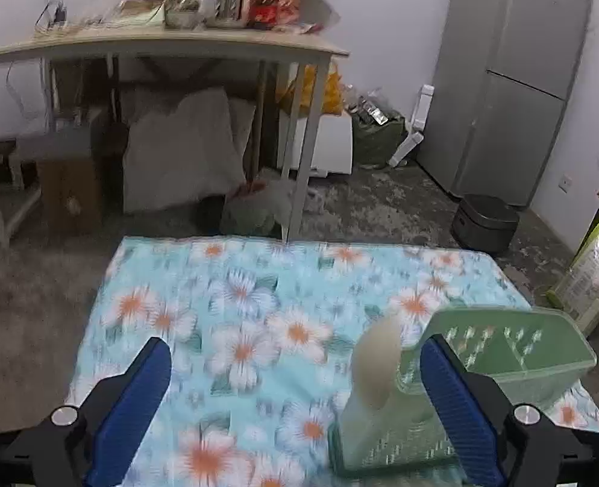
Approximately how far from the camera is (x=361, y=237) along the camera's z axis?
148.2cm

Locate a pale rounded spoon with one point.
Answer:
(376, 363)

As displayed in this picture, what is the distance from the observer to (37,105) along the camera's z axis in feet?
4.788

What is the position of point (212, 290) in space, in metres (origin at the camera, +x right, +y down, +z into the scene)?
(-0.092, 0.049, 0.382)

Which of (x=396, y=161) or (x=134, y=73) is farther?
(x=396, y=161)

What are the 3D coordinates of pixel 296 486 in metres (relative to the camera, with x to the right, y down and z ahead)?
(-0.002, 0.177, 0.229)

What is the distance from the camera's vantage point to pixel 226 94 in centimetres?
153.9

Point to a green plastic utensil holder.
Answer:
(500,369)

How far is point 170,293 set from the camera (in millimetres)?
382

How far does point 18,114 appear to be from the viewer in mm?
1460

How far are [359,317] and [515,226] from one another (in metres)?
1.389

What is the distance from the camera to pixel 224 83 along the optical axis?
5.403 feet

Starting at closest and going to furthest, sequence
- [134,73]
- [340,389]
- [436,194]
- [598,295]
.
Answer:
[340,389] → [598,295] → [134,73] → [436,194]

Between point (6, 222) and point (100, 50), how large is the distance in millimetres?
887

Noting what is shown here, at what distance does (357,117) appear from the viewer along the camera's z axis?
1.902 metres

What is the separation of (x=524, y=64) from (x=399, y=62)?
78.3 cm

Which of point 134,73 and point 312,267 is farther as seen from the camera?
point 134,73

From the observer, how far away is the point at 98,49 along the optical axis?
74.4cm

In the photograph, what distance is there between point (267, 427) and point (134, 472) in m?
0.113
